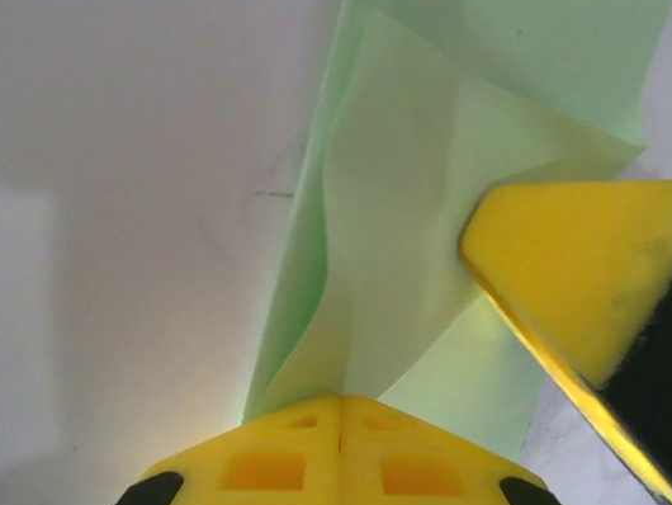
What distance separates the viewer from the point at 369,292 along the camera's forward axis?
91mm

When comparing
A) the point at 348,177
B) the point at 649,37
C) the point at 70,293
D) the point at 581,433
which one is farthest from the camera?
the point at 581,433

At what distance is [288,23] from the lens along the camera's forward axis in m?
0.07

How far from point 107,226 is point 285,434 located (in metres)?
0.04

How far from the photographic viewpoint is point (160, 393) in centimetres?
7.1

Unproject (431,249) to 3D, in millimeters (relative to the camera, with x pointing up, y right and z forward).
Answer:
(1, 19, 97)

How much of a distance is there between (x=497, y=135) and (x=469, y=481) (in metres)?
0.07

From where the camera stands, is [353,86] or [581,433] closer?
[353,86]

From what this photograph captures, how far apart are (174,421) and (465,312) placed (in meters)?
0.07

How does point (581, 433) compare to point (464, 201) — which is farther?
point (581, 433)

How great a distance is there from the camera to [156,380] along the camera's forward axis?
0.07m

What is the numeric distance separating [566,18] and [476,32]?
28 millimetres

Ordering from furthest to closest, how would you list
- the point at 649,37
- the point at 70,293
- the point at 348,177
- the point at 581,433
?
the point at 581,433 → the point at 649,37 → the point at 348,177 → the point at 70,293

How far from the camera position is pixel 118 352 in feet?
0.22

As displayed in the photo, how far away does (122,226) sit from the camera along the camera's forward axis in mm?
62

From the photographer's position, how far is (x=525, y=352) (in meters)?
0.13

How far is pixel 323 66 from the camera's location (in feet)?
0.24

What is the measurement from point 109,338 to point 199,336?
0.041 feet

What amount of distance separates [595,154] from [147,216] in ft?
0.36

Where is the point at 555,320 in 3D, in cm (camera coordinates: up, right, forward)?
(-1.1, 3.5, 7.8)

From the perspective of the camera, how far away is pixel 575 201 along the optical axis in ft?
0.28

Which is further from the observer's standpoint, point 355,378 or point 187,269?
point 355,378

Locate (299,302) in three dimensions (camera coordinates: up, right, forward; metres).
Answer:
(-0.008, -0.006, 0.082)
